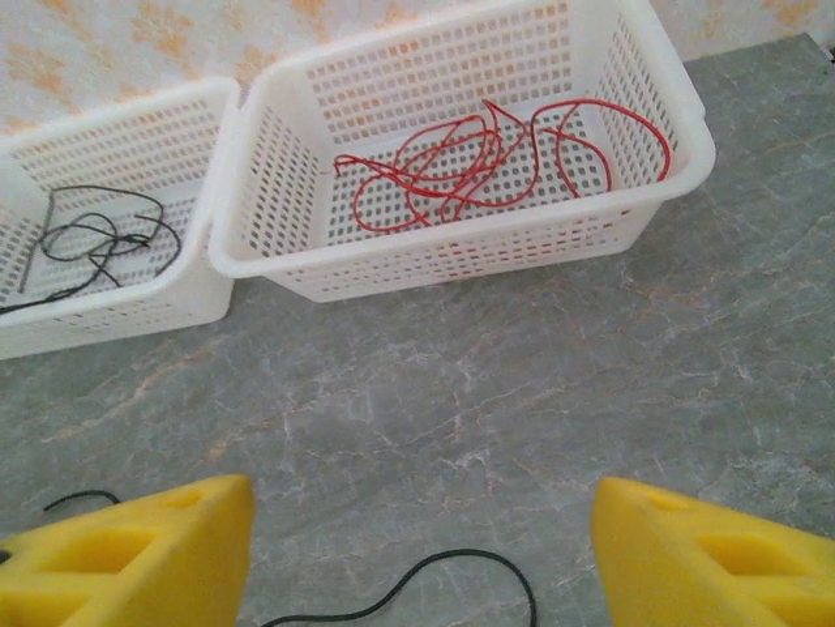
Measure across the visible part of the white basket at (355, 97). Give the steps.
Real span ≈ 34.7 cm
Opposite edges: (231, 181), (700, 102)
Span in pixels = √((700 − 231)² + (181 − 102)²) = 476 px
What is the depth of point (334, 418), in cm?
39.4
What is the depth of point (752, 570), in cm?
7.1
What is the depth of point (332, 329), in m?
0.438
